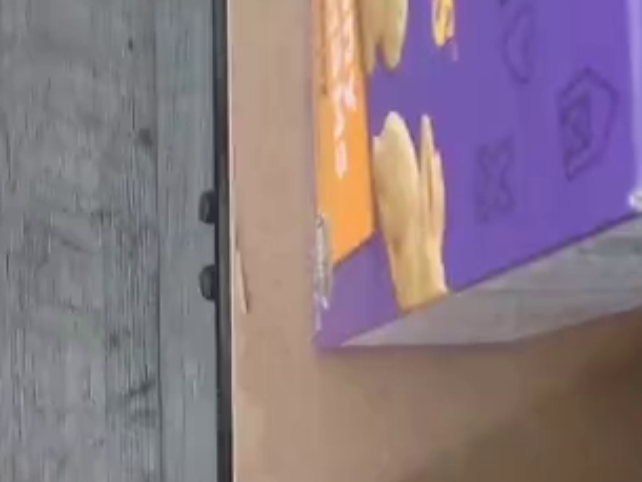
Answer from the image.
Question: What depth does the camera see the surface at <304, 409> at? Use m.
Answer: The camera is 0.312 metres from the surface at <304, 409>.

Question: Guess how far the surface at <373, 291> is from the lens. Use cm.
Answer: Maybe 24.0 centimetres.

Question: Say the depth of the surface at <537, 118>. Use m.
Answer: Looks like 0.146 metres.

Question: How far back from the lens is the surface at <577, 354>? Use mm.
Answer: Its depth is about 322 millimetres.

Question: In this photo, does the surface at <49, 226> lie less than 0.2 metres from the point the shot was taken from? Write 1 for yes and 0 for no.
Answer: 0

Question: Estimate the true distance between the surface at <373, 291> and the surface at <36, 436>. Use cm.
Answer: Estimated: 16.4 centimetres.

